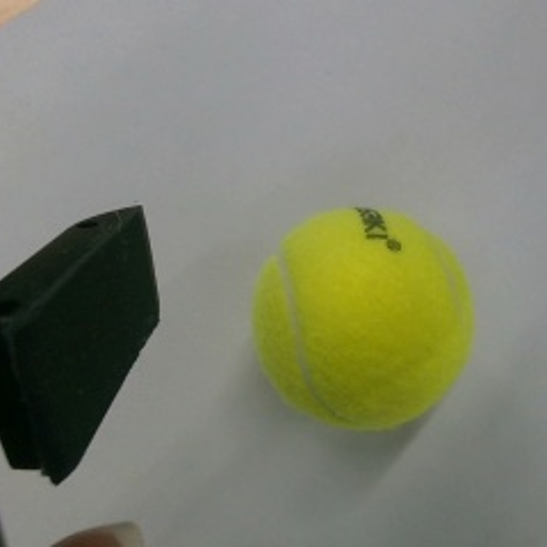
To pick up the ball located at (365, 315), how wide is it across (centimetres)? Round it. The ball located at (365, 315) is roughly 6 cm across.
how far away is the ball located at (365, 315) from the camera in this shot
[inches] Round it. The camera is separated from the ball located at (365, 315) by 5 in.
